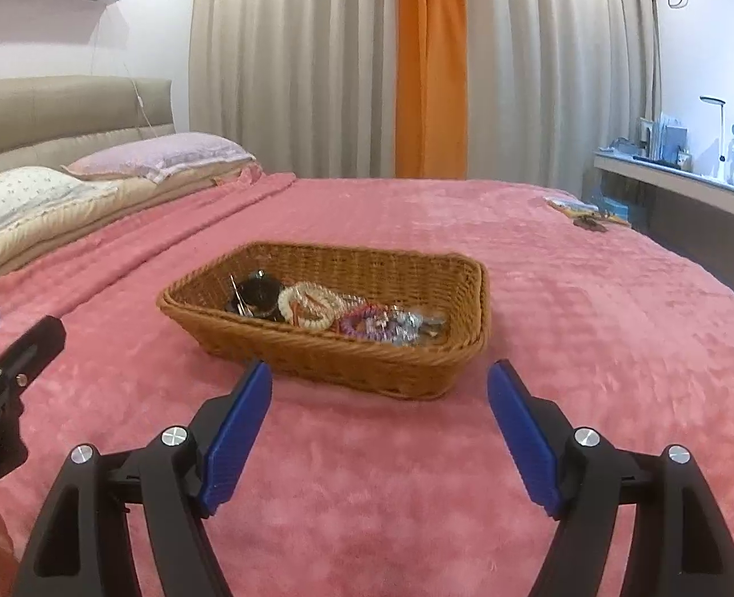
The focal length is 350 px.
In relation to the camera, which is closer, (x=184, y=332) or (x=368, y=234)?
(x=184, y=332)

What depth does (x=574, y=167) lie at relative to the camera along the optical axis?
1812 mm

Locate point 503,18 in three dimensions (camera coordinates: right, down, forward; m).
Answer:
(0.802, -1.665, 1.491)

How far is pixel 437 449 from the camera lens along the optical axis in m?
0.218

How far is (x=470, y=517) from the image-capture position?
0.166m

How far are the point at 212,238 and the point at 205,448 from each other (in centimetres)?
69.0

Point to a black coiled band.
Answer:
(259, 293)

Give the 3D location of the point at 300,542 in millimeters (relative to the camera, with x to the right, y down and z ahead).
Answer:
(-37, 134, 157)

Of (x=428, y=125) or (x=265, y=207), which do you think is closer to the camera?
(x=265, y=207)

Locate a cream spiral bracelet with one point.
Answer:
(304, 307)

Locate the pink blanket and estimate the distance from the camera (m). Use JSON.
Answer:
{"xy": [613, 335], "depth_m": 0.317}

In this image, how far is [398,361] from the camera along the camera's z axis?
221mm

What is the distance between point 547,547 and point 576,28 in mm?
2483

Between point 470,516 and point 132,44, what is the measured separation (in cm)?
229.2

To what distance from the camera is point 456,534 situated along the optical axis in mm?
157

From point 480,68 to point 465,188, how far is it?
112.5cm

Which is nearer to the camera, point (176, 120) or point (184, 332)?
point (184, 332)

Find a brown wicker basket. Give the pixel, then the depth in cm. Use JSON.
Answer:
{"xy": [339, 358], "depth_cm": 24.7}

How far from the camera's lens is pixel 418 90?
1767 millimetres

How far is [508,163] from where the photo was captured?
1906 millimetres

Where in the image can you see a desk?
(687,192)

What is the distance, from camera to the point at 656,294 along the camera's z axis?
0.399 m
